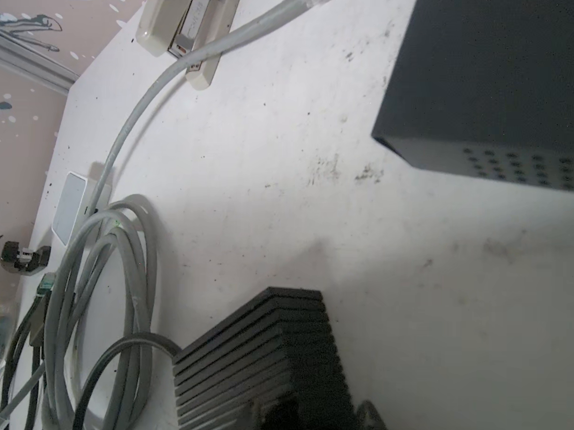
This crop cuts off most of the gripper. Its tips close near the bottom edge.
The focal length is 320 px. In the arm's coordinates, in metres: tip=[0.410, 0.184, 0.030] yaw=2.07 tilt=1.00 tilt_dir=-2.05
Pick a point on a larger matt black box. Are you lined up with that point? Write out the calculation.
Larger matt black box: at (567, 59)
Going straight down, the gripper lands at: (307, 417)
Offset right in the picture ≈ 0.077 m
Offset up in the picture ≈ 0.072 m
Picture right, in the arm's axes = (cos(yaw), sin(yaw)) = (cos(2.07), sin(2.07)) = (-0.479, 0.878)
Picture up, in the arm's axes = (-sin(yaw), cos(yaw)) = (-0.878, -0.479)
Move = offset right × picture right + offset up × picture up = 0.077 × (-0.479, 0.878) + 0.072 × (-0.878, -0.479) = (-0.100, 0.033) m
Goal = tip + move = (0.410, 0.184) + (-0.100, 0.033) = (0.310, 0.217) m
Length of the move = √((-0.100)² + 0.033²) = 0.105 m
Lined up (within 0.02 m)? 0.105 ≥ 0.02, so no
